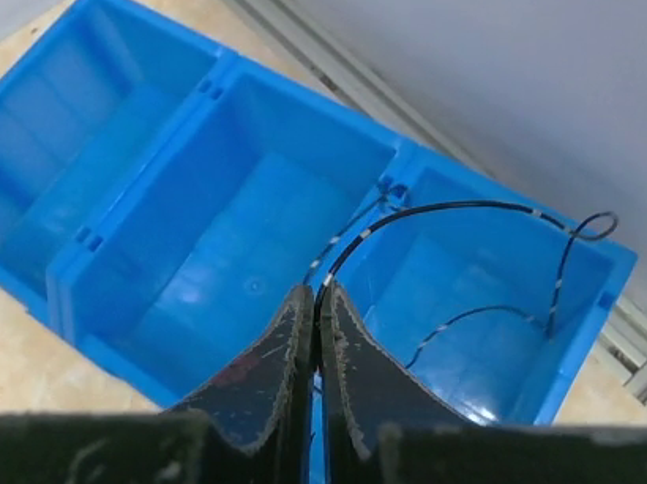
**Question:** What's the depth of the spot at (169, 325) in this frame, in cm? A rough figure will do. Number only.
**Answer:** 50

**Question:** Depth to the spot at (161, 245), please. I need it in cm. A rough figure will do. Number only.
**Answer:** 47

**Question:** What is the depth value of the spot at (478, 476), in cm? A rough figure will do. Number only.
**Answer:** 3

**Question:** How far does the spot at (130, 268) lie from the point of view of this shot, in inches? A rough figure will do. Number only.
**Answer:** 18

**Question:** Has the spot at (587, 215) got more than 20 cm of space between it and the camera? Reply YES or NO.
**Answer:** YES

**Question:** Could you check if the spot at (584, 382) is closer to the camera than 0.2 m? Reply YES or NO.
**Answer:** NO

